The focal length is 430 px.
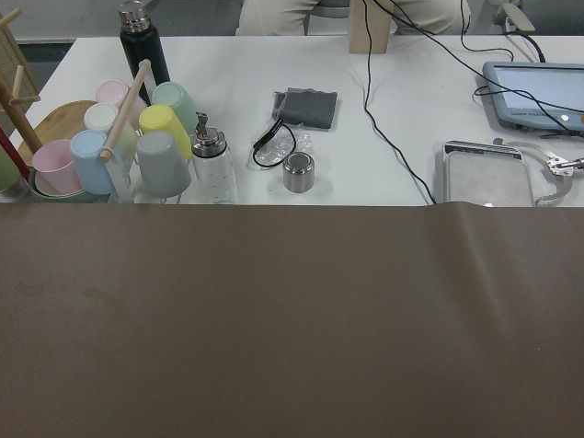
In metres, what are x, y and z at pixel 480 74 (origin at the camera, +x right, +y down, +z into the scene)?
(0.447, -0.344, 1.014)

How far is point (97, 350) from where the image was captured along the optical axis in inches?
19.26

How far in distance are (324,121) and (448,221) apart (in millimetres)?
387

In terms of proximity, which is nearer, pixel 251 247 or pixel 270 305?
pixel 270 305

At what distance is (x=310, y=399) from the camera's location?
45.1 cm

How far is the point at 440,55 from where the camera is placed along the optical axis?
1066 millimetres

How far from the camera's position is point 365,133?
88.2cm

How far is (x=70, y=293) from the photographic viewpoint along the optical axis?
0.536m

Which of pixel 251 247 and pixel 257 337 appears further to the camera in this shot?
pixel 251 247

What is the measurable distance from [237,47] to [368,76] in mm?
351

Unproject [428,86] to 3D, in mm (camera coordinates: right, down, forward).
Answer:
(312, -303, 982)

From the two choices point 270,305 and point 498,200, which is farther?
point 498,200

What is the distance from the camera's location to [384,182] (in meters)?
0.791

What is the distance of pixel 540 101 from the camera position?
2.908 ft

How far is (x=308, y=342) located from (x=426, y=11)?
41.49 inches

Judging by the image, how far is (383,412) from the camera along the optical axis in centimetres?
44.1

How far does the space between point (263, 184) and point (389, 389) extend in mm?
446

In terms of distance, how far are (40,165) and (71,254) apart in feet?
0.692

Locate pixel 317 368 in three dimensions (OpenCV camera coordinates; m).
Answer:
(0.028, 0.165, 0.471)

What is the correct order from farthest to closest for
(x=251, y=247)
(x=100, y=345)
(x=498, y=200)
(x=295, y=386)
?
(x=498, y=200) → (x=251, y=247) → (x=100, y=345) → (x=295, y=386)

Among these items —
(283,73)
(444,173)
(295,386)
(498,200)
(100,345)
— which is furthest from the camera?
(283,73)

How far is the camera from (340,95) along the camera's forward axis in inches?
38.04
